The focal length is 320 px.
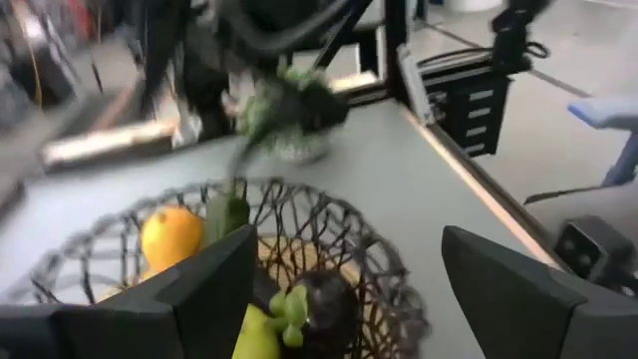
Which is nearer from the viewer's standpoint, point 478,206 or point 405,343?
point 405,343

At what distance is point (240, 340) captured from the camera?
220mm

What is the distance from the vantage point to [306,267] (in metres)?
0.316

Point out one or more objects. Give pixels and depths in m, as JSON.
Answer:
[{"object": "green chili", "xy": [227, 213], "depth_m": 0.283}]

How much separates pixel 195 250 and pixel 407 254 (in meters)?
0.213

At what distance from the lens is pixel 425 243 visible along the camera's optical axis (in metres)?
0.354

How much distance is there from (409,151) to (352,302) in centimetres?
30.6

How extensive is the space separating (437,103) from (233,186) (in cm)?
49.4

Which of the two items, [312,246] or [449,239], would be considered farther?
[312,246]

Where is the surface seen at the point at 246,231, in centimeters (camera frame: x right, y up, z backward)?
(-2.3, -1.5, -9.8)

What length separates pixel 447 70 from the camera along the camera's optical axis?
65.7 cm

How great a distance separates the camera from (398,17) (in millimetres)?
537

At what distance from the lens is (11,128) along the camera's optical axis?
3155mm

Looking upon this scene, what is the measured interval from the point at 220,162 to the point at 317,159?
170 mm

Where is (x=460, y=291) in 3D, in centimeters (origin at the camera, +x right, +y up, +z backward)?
(4.1, -3.2, -9.5)

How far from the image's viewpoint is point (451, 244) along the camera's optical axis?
10.0cm

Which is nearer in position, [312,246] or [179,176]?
[312,246]

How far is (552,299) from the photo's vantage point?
0.202ft
